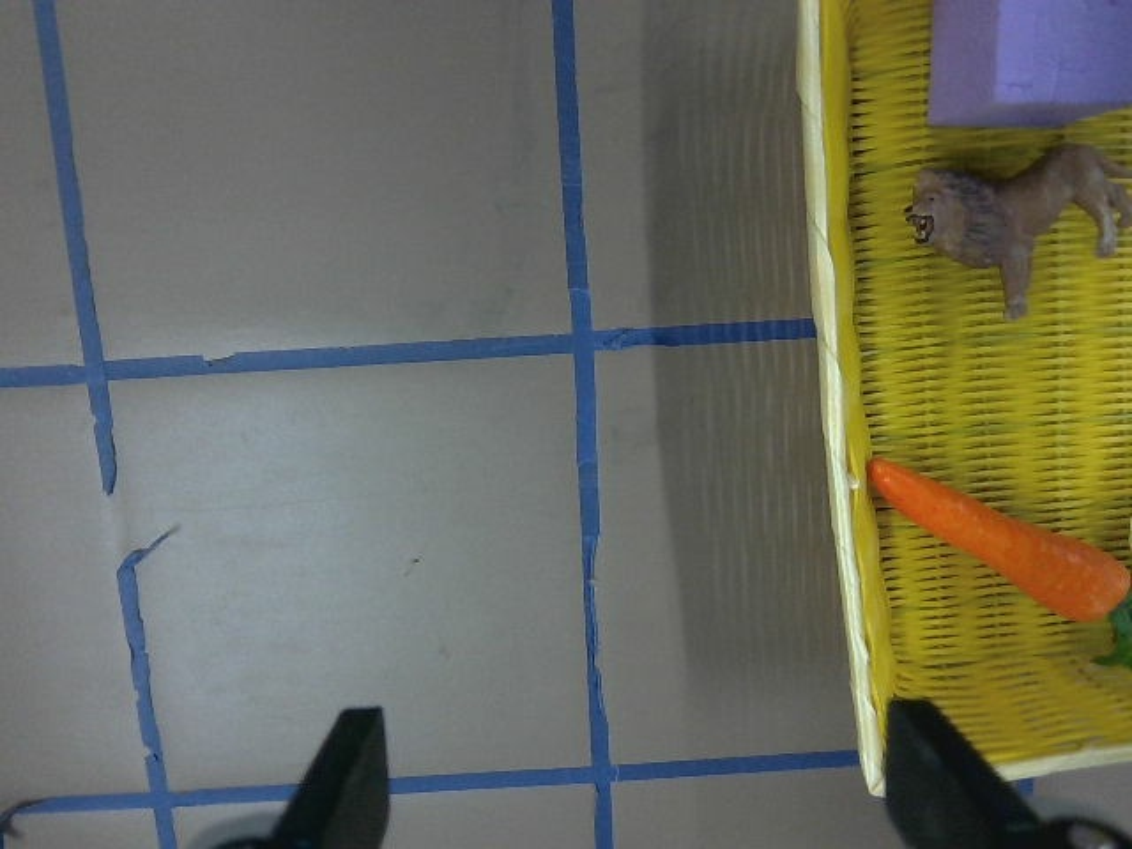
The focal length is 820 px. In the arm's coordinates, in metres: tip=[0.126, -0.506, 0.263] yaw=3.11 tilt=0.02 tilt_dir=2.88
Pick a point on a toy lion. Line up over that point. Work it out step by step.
Toy lion: pixel (980, 221)
Going straight down, the gripper lands at: (586, 484)
Error right in the picture ≈ 0.175 m
Error up in the picture ≈ 0.122 m
Picture right, in the arm's axes = (cos(yaw), sin(yaw)) = (cos(3.11), sin(3.11)) = (-1.000, 0.032)
Picture up, in the arm's axes = (-sin(yaw), cos(yaw)) = (-0.032, -1.000)
Move = error right · picture right + error up · picture up = 0.175 · (-1.000, 0.032) + 0.122 · (-0.032, -1.000) = (-0.179, -0.116) m
Target = tip + move = (0.126, -0.506) + (-0.179, -0.116) = (-0.053, -0.622) m
Distance to move = √((-0.179)² + (-0.116)²) = 0.213 m
Lined up before the move (within 0.02 m)? 0.213 ≥ 0.02, so no
